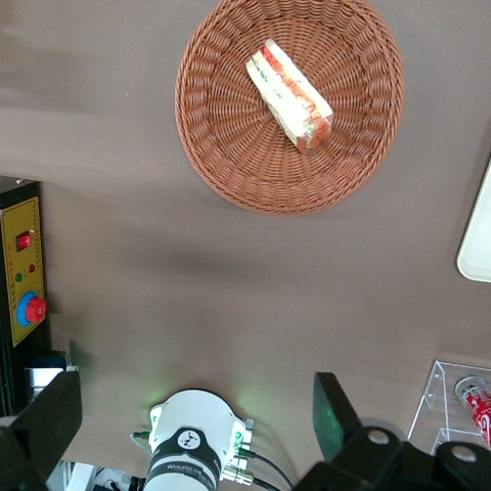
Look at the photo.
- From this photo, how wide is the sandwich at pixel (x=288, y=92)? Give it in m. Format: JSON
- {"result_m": 0.05}
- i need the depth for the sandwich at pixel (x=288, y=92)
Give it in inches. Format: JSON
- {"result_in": 18}
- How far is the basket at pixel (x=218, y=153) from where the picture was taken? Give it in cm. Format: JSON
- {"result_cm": 58}
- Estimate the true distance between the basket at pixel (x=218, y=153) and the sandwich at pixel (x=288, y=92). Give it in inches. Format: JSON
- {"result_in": 6}
